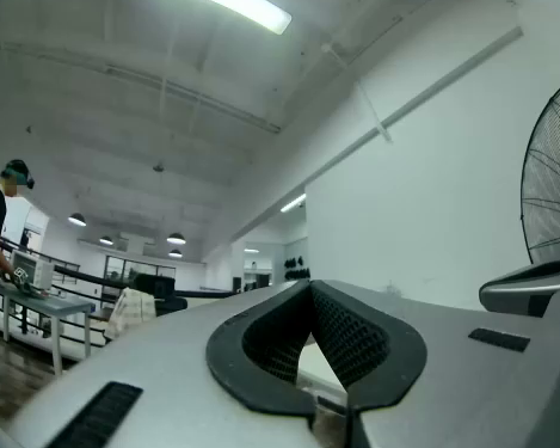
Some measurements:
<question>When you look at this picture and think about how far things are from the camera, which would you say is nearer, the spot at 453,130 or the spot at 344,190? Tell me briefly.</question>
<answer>Going with the spot at 453,130.</answer>
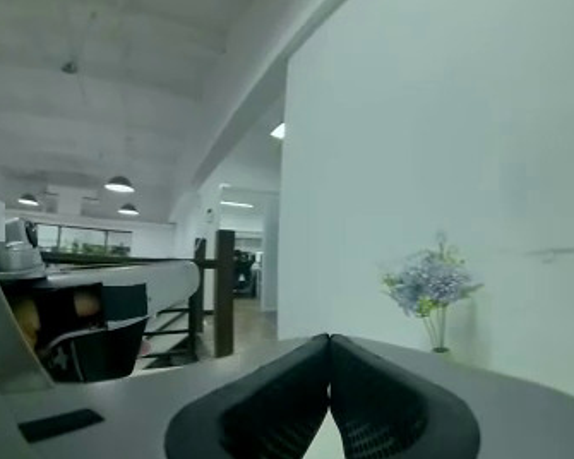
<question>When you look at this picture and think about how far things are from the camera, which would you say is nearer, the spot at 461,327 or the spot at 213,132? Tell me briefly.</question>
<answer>Going with the spot at 461,327.</answer>
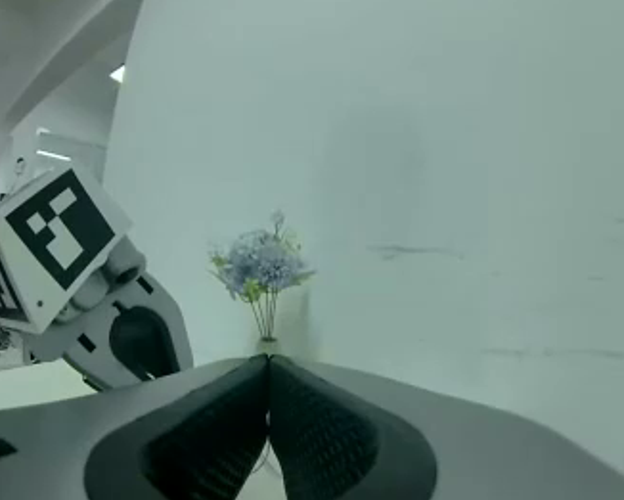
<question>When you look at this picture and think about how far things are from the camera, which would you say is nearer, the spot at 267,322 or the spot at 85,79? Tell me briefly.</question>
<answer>Going with the spot at 267,322.</answer>
